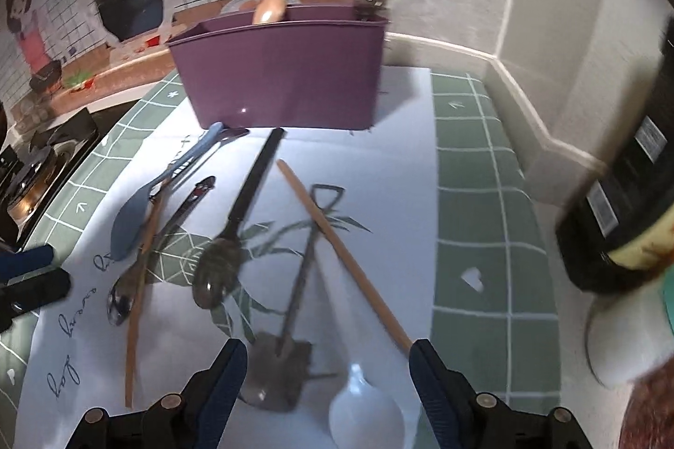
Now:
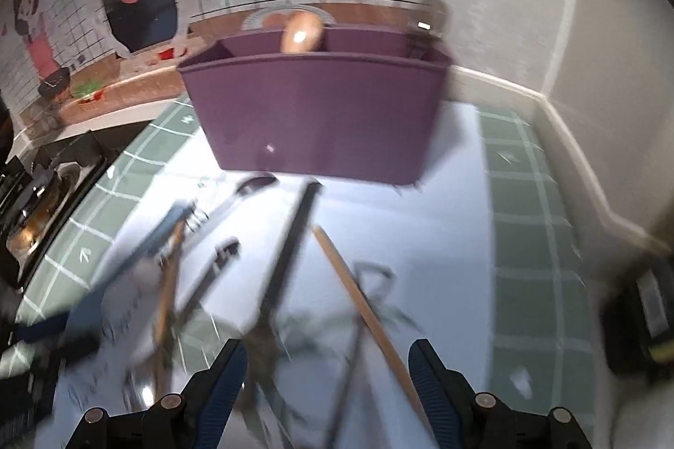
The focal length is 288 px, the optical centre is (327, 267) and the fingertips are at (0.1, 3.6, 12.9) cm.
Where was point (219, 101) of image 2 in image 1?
[202, 68]
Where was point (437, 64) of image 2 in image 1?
[376, 22]
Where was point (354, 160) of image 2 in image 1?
[314, 109]
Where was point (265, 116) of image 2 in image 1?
[239, 78]
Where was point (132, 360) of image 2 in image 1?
[118, 279]
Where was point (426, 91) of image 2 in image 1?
[370, 44]
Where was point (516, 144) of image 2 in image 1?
[465, 95]
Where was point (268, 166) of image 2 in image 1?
[241, 123]
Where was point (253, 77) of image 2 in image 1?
[230, 46]
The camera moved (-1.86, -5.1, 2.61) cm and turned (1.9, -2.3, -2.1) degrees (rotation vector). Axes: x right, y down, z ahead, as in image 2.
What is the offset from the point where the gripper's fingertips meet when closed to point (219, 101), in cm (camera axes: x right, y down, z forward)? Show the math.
Same point in image 1: (202, 68)
Lens distortion: too large to triangulate
Depth by eye ≈ 16.8 cm
Right of the camera ≈ -7.6 cm
Down from the camera ≈ -11.7 cm
Offset = (right, down, depth) − fingertips = (-7.6, -11.7, 16.8) − (0.1, 3.6, 12.9) = (-7.7, -15.3, 3.9) cm
If I closed now, would that point be between the fingertips? no
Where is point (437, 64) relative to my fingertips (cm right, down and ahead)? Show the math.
Same point in image 1: (376, 22)
Lens distortion: too large to triangulate
Depth by eye ≈ 12.3 cm
Right of the camera ≈ 6.2 cm
Down from the camera ≈ -11.4 cm
Offset = (right, down, depth) − fingertips = (6.2, -11.4, 12.3) − (0.1, 3.6, 12.9) = (6.1, -15.0, -0.6) cm
If I closed now, would that point be between the fingertips? no
